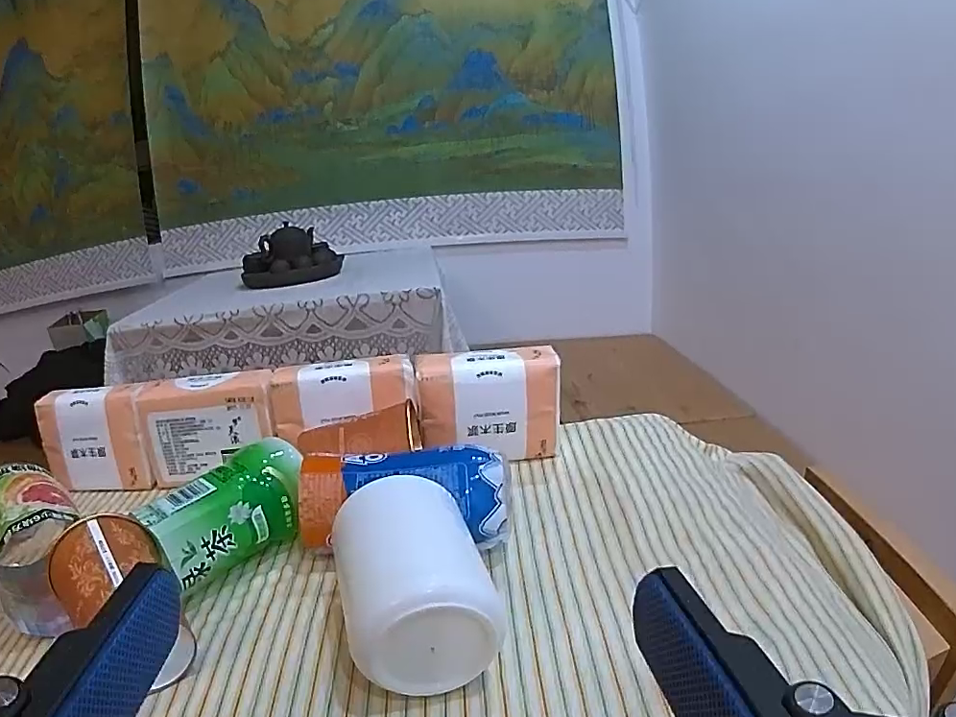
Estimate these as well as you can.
Input: Which way should the wrist shift in the image, left or right, to go from hovering above the green bottle at (233, 511) to hovering above the white plastic cup?
Output: right
Input: To fix the centring error on the green bottle at (233, 511), should the camera be rotated right or left?
Output: left
